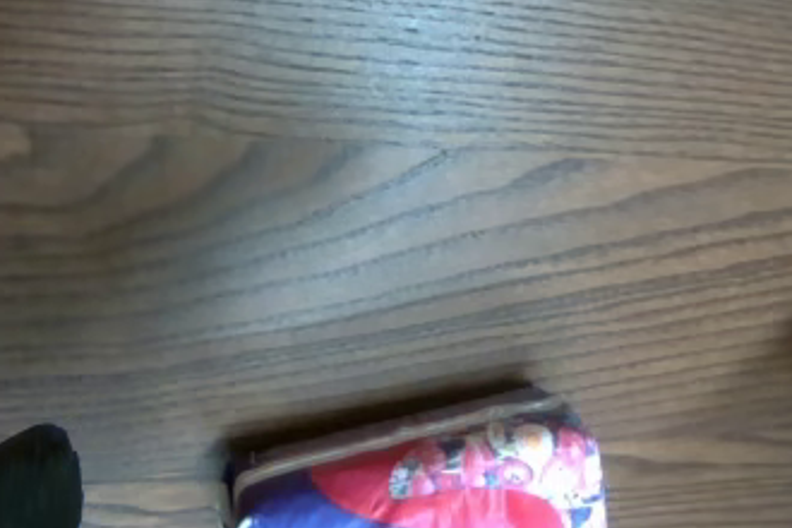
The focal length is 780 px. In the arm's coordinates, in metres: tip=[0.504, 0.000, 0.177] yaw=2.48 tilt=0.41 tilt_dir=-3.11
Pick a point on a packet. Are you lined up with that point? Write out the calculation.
Packet: pixel (426, 517)
Spot straight below the gripper: (296, 189)
Offset right in the image ≈ 0.031 m
Offset up in the image ≈ -0.095 m
Image right, in the arm's axes = (cos(yaw), sin(yaw)) = (cos(2.48), sin(2.48)) = (-0.789, 0.614)
Image up, in the arm's axes = (-sin(yaw), cos(yaw)) = (-0.614, -0.789)
Move = offset right × image right + offset up × image up = 0.031 × (-0.789, 0.614) + (-0.095) × (-0.614, -0.789) = (0.034, 0.094) m
Target = tip + move = (0.504, 0.000) + (0.034, 0.094) = (0.538, 0.094) m
Distance to move = √(0.034² + 0.094²) = 0.100 m
Lined up (within 0.02 m)? 0.100 ≥ 0.02, so no
